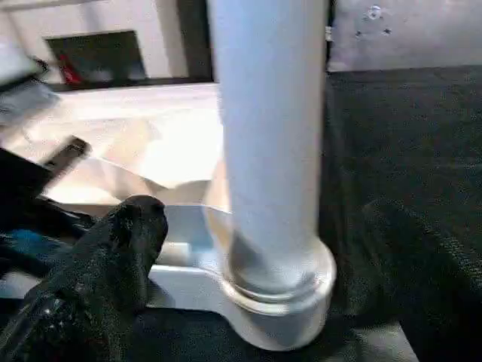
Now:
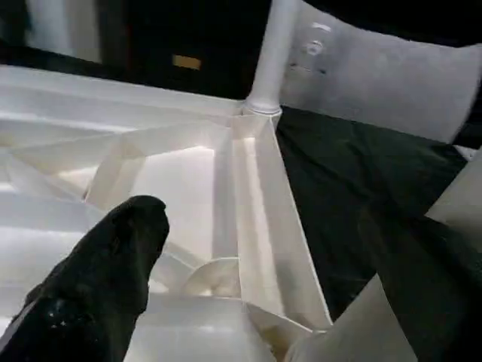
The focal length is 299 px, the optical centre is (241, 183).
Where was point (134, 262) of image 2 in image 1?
on the gripper
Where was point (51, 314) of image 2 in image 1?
on the gripper
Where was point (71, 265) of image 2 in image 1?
on the gripper
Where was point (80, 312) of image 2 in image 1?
on the gripper
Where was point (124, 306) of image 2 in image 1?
on the gripper
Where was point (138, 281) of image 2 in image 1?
on the gripper
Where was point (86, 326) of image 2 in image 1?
on the gripper
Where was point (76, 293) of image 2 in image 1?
on the gripper
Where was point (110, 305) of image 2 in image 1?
on the gripper
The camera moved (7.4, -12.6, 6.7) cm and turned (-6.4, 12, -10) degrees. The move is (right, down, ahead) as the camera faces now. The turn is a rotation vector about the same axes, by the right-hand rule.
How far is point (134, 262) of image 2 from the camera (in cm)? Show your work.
Same point in image 1: it moves with the camera, so can't triangulate
Depth ≈ 8.1 cm
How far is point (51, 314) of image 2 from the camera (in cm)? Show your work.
Same point in image 1: it moves with the camera, so can't triangulate
Depth ≈ 5.7 cm
